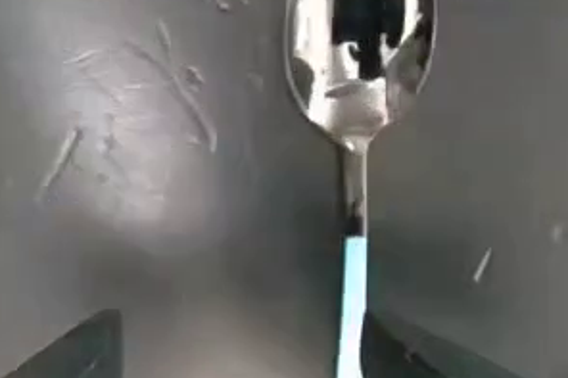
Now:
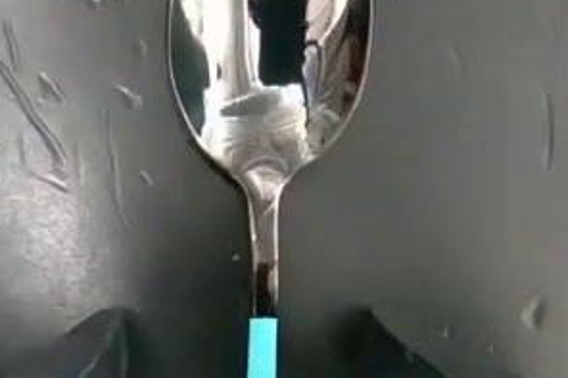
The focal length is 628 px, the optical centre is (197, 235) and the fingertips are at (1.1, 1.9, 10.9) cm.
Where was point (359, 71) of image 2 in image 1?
[425, 60]
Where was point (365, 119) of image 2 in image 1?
[434, 89]
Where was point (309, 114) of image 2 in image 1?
[389, 92]
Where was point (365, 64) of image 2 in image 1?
[430, 55]
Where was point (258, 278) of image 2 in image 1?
[350, 212]
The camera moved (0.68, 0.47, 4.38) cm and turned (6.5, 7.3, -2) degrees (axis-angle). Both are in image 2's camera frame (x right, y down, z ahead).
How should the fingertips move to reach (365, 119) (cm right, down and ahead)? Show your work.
Same point in image 1: (434, 89)
Lens distortion: small
With the camera's turn undone = (434, 89) rotated by (-6.5, -7.3, 2) degrees = (346, 173)
Shift in y = 173 - 119 = 54 px
Pixels from centre = 173 - 235 = -62 px
Depth = (focal length × move down - pixels from centre × move ahead) / shift = (628 × 0.47 - (-62) × 4.38) / 54 = (295.16 - (-271.56)) / 54 = 566.72 / 54 = 10.5 cm
Right of the camera = (x - centre x) × depth / focal length = (365 - 197) × 10.5 / 628 = 2.8 cm
Down from the camera = (y - centre y) × depth / focal length = (119 - 235) × 10.5 / 628 = -1.9 cm
Offset = (right, down, depth) - fingertips = (2.8, -1.9, 10.5) - (1.1, 1.9, 10.9) = (1.7, -3.8, -0.4) cm
Would the fingertips close on that exact spot? no
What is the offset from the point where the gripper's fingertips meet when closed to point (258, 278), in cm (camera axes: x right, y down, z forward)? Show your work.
Same point in image 1: (350, 212)
Lens distortion: small
With the camera's turn undone = (350, 212) rotated by (-6.5, -7.3, 2) degrees = (267, 287)
Shift in x = 267 - 258 = 9 px, too small to triangulate
Depth by eye ≈ 10.8 cm
Right of the camera = (x - centre x) × depth / focal length = (258 - 197) × 10.8 / 628 = 1.0 cm
Down from the camera = (y - centre y) × depth / focal length = (278 - 235) × 10.8 / 628 = 0.7 cm
Offset = (right, down, depth) - fingertips = (1.0, 0.7, 10.8) - (1.1, 1.9, 10.9) = (-0.1, -1.2, -0.1) cm
Would the fingertips close on that exact spot? maybe
